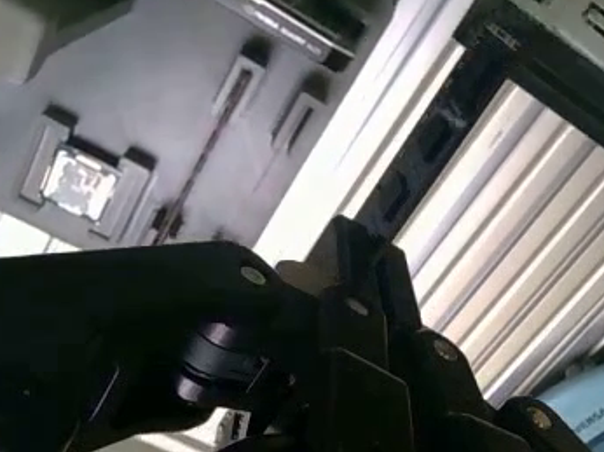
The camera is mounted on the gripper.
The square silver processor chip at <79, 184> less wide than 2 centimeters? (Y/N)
N
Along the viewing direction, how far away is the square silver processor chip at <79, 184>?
about 38.3 centimeters
